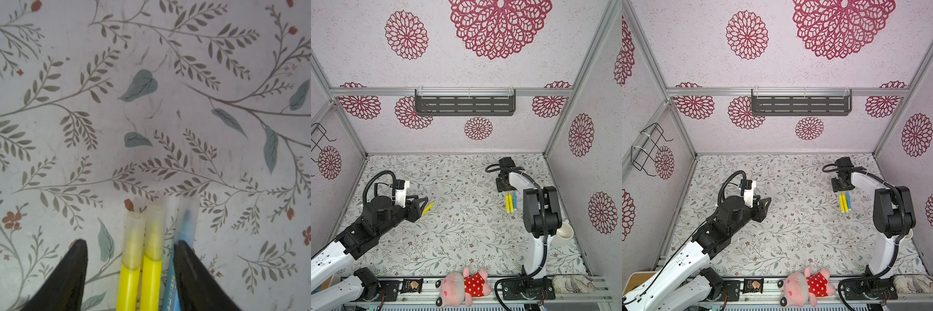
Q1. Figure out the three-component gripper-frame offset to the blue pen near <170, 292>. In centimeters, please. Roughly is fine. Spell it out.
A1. right: three centimetres; down: seven centimetres; forward: two centimetres

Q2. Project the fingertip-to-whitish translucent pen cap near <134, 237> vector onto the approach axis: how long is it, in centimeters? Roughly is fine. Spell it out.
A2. three centimetres

